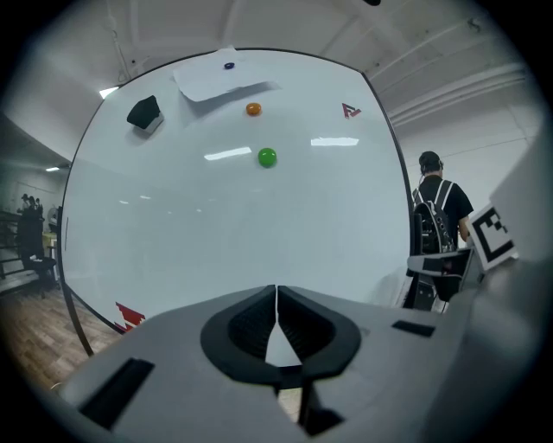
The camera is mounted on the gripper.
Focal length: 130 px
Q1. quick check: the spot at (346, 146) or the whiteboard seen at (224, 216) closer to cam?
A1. The whiteboard seen at (224, 216)

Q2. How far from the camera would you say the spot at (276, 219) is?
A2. 20.2 centimeters

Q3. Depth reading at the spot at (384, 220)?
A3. 22.1 centimeters

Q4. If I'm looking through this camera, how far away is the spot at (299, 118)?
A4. 22.3 centimeters

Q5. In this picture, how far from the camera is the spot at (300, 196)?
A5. 20.8 centimeters

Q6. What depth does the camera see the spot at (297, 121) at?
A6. 22.2 centimeters

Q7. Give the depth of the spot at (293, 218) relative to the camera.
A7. 20.4 centimeters

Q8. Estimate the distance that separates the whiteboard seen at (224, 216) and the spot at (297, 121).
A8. 23.0 centimeters

